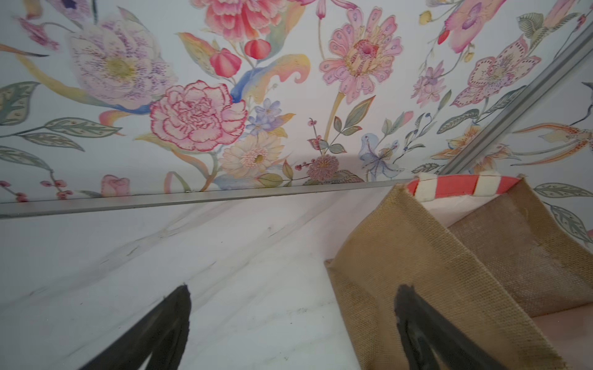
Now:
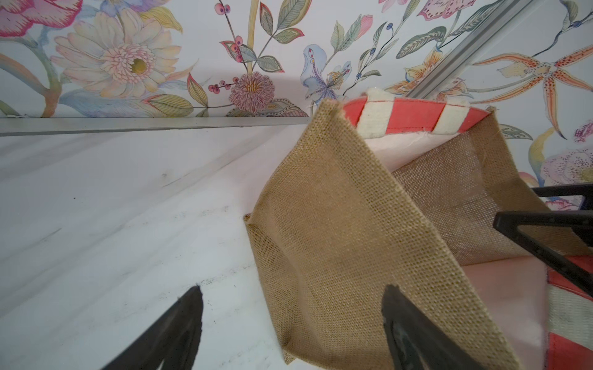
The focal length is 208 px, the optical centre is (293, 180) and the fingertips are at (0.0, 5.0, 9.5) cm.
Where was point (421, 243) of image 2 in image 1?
[468, 266]
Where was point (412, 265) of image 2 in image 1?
[465, 281]
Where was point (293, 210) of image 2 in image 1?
[373, 251]
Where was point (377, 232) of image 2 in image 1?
[438, 261]
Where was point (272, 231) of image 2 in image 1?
[353, 270]
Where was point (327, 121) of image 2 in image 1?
[397, 193]
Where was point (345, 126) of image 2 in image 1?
[409, 197]
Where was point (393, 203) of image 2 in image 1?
[445, 240]
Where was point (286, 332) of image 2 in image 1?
[368, 363]
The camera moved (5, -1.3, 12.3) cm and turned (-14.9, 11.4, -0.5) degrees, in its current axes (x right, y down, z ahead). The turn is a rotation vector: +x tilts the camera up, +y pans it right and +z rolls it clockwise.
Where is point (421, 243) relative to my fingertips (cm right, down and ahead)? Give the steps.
In image 1: (468, 266)
Lens distortion: small, but non-square pixels can throw off triangulation
Depth by eye: about 11.3 cm
Right of the camera: about 7.0 cm
Down from the camera: about 3.2 cm
Offset = (right, down, depth) - fingertips = (7.0, 3.2, 11.3) - (0.0, 5.0, 9.5) = (7.0, -1.8, 1.8) cm
Between the fingers? no
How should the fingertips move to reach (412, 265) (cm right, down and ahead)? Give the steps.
In image 1: (465, 281)
Lens distortion: small, but non-square pixels can throw off triangulation
Depth by eye: about 11.9 cm
Right of the camera: about 6.8 cm
Down from the camera: about 4.6 cm
Offset = (right, down, depth) - fingertips = (6.8, 4.6, 11.9) - (0.0, 5.0, 9.5) = (6.8, -0.4, 2.4) cm
Between the fingers? no
